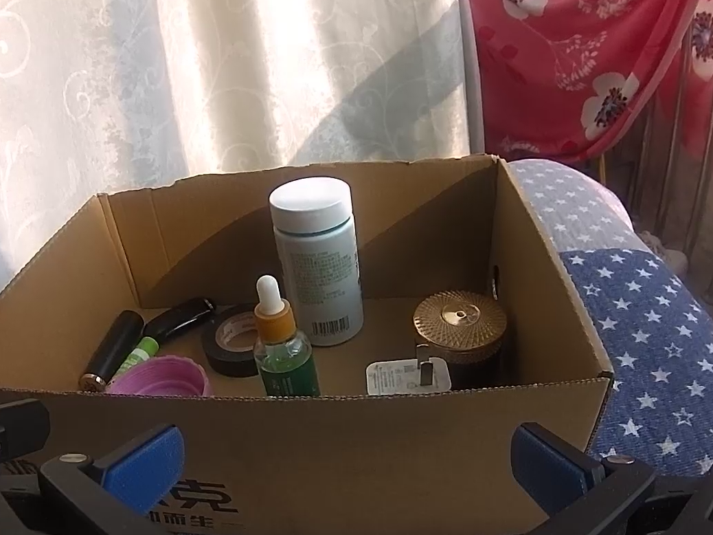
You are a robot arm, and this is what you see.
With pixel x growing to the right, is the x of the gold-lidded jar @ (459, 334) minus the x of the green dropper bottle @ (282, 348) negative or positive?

Positive

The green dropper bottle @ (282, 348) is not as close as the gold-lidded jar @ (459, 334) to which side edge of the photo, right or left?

Right

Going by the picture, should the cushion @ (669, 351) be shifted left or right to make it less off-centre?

Left

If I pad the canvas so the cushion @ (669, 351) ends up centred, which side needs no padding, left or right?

Left

